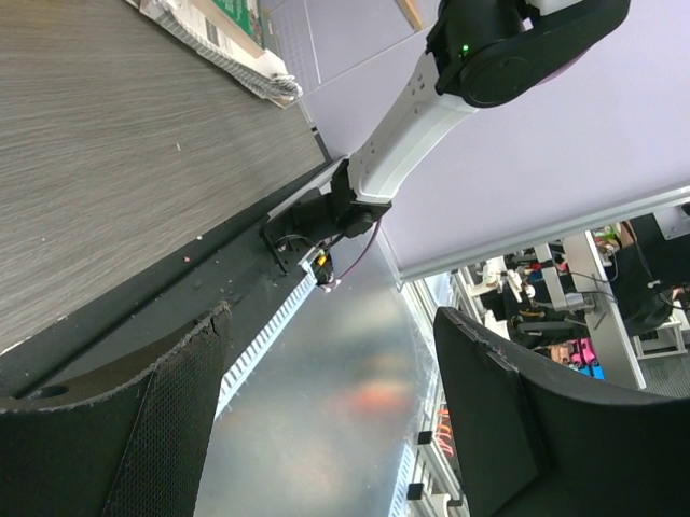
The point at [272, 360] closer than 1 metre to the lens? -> Yep.
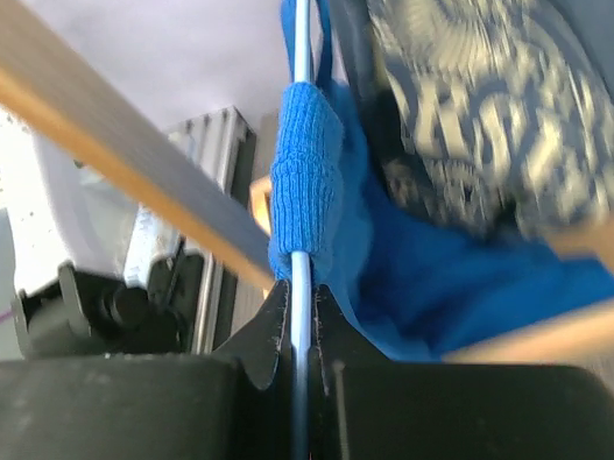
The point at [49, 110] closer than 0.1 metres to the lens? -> Nope.
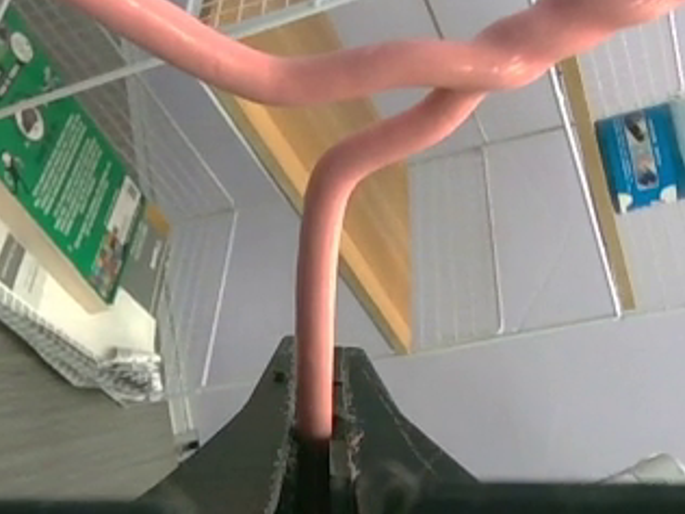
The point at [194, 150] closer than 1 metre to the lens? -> Yep.
